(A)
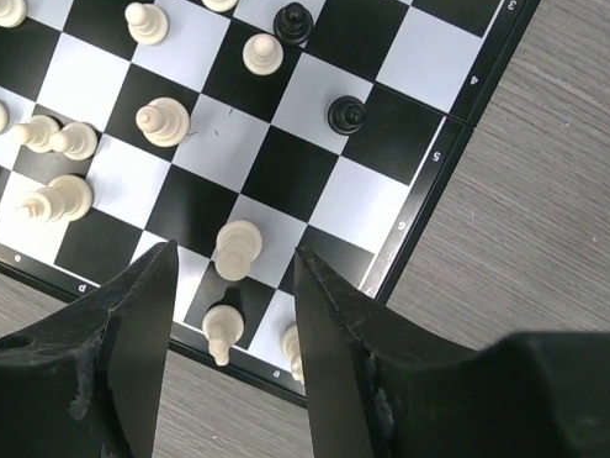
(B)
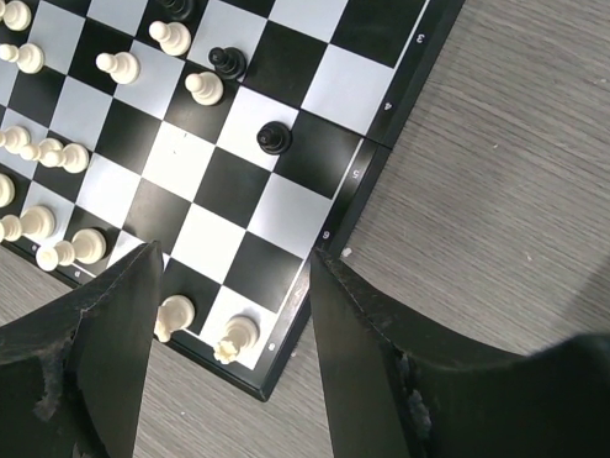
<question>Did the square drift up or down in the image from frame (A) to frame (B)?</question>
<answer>down</answer>
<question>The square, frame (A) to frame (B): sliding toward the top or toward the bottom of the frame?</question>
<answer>toward the bottom</answer>
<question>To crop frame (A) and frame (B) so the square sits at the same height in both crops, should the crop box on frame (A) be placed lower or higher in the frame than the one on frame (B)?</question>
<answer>higher</answer>
